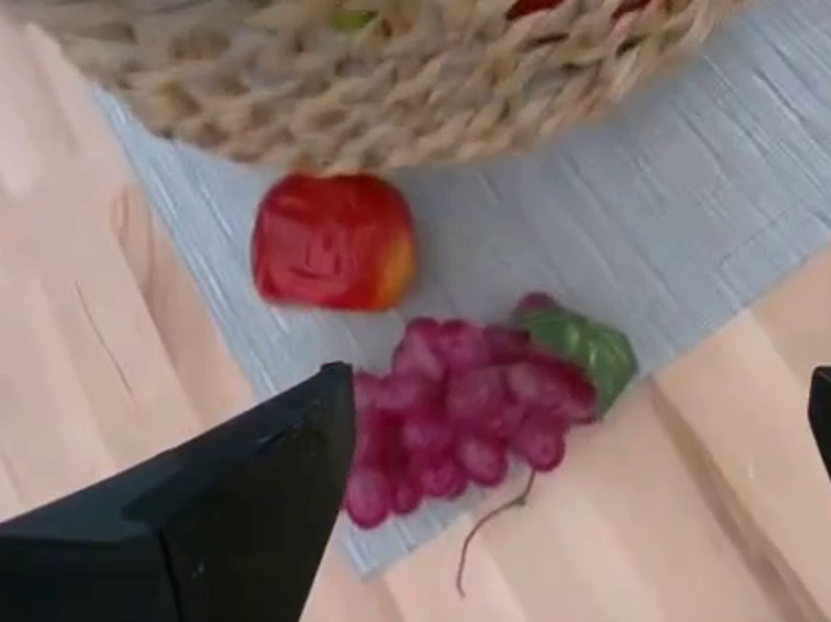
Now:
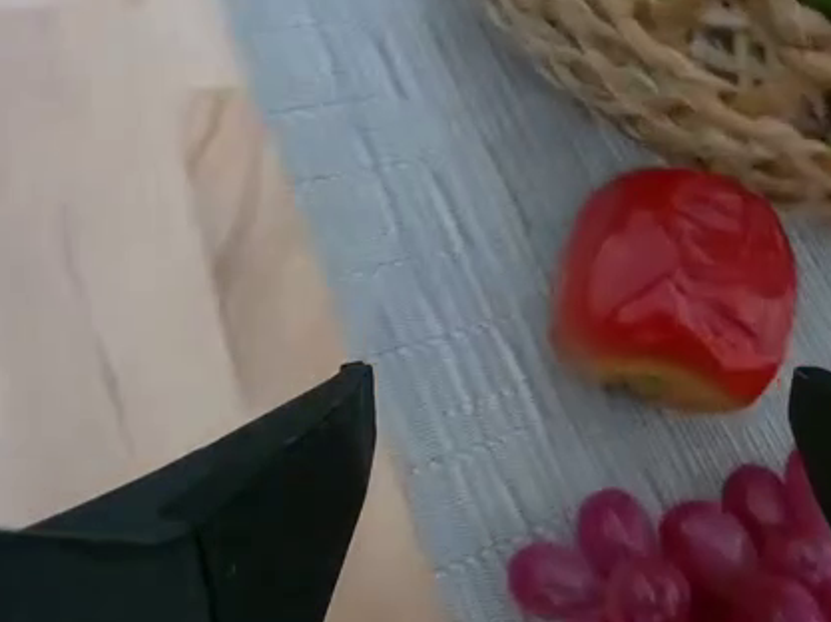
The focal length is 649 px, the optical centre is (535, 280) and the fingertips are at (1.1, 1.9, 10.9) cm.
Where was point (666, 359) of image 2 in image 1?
[295, 298]
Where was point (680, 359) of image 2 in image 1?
[299, 297]
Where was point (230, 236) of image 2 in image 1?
[147, 272]
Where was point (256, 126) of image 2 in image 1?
[144, 204]
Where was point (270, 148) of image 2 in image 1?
[154, 214]
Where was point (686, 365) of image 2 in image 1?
[304, 299]
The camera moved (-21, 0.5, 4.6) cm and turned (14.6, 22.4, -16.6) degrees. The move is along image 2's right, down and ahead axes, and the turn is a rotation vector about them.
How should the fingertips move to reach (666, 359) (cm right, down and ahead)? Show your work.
Match in image 1: (295, 298)
Lens distortion: small
Without the rotation = (295, 298) rotated by (-14.6, -22.4, 16.6) degrees = (-97, 359)
Disparity in x = -97 - 666 = -763 px
Pixels from centre = -97 - 535 = -632 px
Depth = (focal length * move right - pixels from centre * move ahead) / disparity = (649 * (-21) - (-632) * 4.6) / (-763) = (-13629 - (-2907.2)) / (-763) = -10721.8 / (-763) = 14.1 cm
Right of the camera = (x - centre x) * depth / focal length = (666 - 535) * 14.1 / 649 = 2.8 cm
Down from the camera = (y - centre y) * depth / focal length = (359 - 280) * 14.1 / 649 = 1.7 cm
Offset = (right, down, depth) - fingertips = (2.8, 1.7, 14.1) - (1.1, 1.9, 10.9) = (1.7, -0.2, 3.2) cm
If I closed now, would that point be between the fingertips? no
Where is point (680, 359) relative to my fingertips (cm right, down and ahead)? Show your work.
Match in image 1: (299, 297)
Lens distortion: small
Without the rotation = (299, 297) rotated by (-14.6, -22.4, 16.6) degrees = (-90, 359)
Disparity in x = -90 - 680 = -770 px
Pixels from centre = -90 - 535 = -625 px
Depth = (focal length * move right - pixels from centre * move ahead) / disparity = (649 * (-21) - (-625) * 4.6) / (-770) = (-13629 - (-2875)) / (-770) = -10754 / (-770) = 14.0 cm
Right of the camera = (x - centre x) * depth / focal length = (680 - 535) * 14.0 / 649 = 3.1 cm
Down from the camera = (y - centre y) * depth / focal length = (359 - 280) * 14.0 / 649 = 1.7 cm
Offset = (right, down, depth) - fingertips = (3.1, 1.7, 14.0) - (1.1, 1.9, 10.9) = (2.0, -0.2, 3.1) cm
If I closed now, would that point be between the fingertips? no
